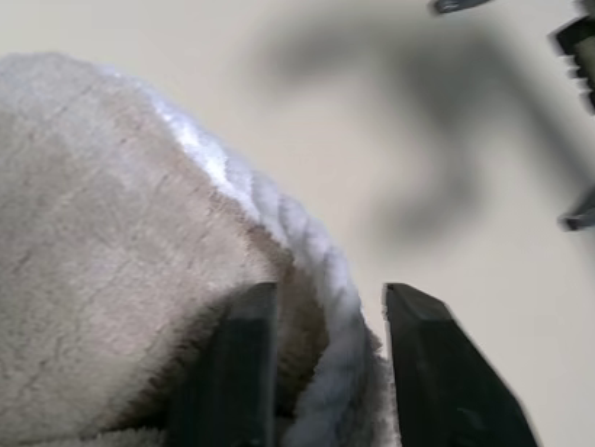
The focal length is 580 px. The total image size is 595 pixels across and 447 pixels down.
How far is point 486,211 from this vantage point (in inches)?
10.88

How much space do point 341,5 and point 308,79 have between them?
0.198 feet

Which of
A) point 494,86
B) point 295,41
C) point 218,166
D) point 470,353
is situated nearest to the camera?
point 470,353

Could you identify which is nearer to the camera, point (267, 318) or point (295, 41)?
point (267, 318)

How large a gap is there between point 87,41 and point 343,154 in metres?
0.105

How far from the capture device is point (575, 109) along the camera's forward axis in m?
0.380

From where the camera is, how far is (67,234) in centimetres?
10.6

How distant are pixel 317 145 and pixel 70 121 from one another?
4.98 inches

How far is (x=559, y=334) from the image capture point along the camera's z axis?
0.267 metres

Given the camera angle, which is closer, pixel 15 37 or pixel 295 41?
pixel 15 37

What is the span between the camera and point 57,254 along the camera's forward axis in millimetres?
103

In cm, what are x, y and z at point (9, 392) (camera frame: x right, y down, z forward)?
(-4.6, 2.7, 8.9)

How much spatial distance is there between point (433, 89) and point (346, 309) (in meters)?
0.209

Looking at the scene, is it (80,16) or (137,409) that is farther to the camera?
(80,16)

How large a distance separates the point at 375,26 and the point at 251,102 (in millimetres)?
103

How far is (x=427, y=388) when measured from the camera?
8.5 cm

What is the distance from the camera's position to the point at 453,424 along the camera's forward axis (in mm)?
77

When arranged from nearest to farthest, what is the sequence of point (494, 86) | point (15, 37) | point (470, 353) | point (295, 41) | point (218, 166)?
point (470, 353) → point (218, 166) → point (15, 37) → point (295, 41) → point (494, 86)

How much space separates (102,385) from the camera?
9.5cm

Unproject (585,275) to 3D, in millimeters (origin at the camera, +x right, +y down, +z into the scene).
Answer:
(150, 27, 302)

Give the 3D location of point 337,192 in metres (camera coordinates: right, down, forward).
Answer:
(0.015, -0.012, 0.225)

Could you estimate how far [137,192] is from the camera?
0.118 m

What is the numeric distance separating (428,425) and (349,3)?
245 mm
